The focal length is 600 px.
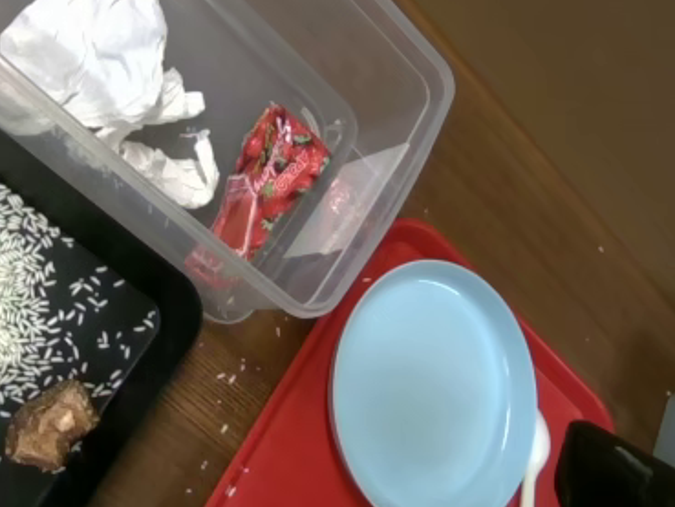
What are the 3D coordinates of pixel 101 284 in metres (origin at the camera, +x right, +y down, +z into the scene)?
(-0.131, 0.017, 0.318)

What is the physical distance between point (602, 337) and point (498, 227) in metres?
0.151

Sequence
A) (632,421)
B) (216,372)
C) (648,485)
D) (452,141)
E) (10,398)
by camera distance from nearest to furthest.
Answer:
(648,485) < (10,398) < (216,372) < (452,141) < (632,421)

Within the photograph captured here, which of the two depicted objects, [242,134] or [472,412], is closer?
[242,134]

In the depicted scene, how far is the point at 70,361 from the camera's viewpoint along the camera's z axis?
0.992 ft

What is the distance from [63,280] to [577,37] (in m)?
0.409

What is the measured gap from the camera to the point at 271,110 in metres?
0.386

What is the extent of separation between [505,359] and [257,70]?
281 mm

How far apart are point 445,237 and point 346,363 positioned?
140 millimetres

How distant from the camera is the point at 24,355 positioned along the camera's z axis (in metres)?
0.290

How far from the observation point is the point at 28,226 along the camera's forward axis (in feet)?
0.989

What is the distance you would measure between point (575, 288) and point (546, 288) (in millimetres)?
40

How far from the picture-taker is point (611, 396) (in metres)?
0.553

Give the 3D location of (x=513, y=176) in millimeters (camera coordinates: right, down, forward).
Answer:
(151, -67, 534)

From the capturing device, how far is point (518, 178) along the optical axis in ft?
1.762

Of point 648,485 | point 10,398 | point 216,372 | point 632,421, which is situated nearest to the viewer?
point 648,485

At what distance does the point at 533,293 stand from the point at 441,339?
11.9 cm

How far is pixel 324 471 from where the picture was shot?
376 millimetres

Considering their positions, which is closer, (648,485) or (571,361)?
(648,485)

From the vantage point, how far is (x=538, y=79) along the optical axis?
512 millimetres

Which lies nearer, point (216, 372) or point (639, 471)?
point (639, 471)

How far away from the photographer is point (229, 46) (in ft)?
1.283

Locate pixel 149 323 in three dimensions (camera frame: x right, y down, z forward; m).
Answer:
(-0.108, 0.040, 0.330)
